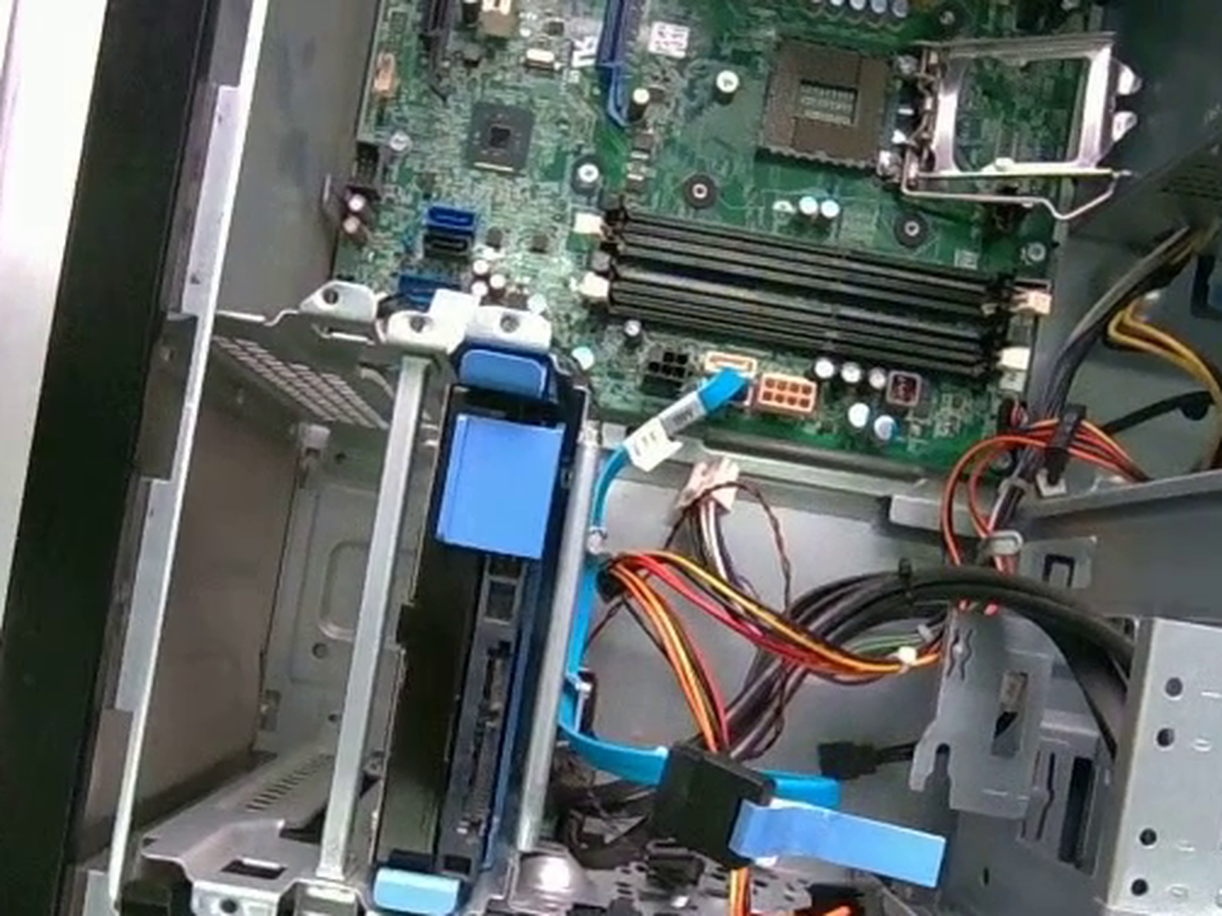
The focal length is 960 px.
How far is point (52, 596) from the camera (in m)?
0.176
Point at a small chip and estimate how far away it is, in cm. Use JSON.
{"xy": [501, 127], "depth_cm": 33.1}
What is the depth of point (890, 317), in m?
0.330
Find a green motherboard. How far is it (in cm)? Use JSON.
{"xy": [739, 125], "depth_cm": 33.5}
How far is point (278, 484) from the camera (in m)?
0.327
